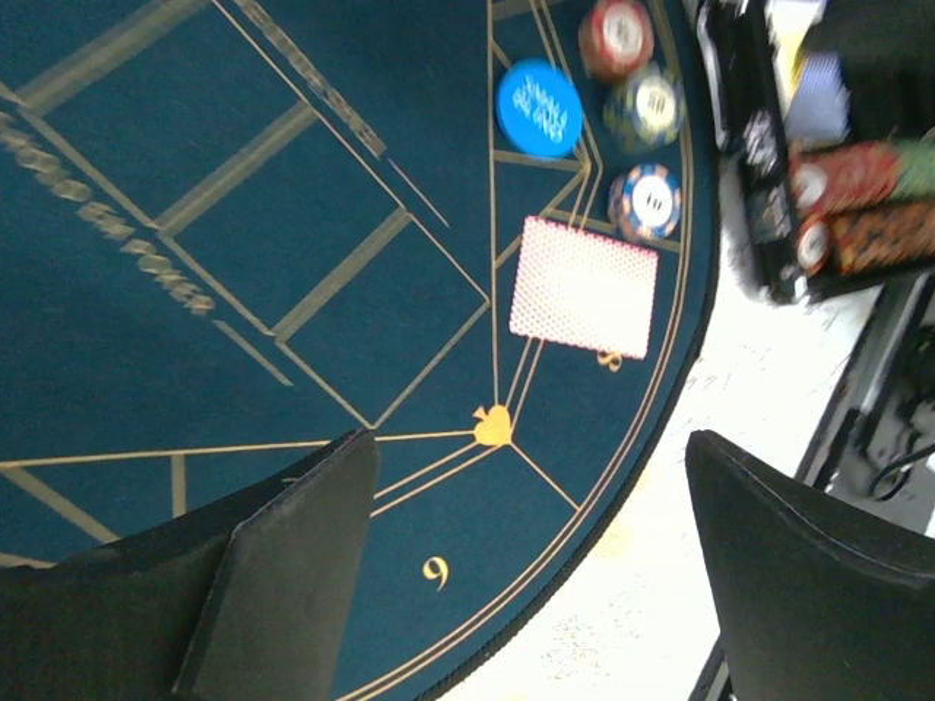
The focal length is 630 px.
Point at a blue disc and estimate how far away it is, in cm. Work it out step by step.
Position in the image: (538, 98)
Edges: (539, 60), (539, 156)
Apparent span = 156 - 60 = 96 px
Physical span ≈ 5.1 cm
Depth = focal length · physical span / apparent span = 630 · 5.1 / 96 = 33.5 cm
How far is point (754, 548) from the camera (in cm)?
10.3
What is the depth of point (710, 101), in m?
0.397
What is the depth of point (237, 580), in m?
0.079
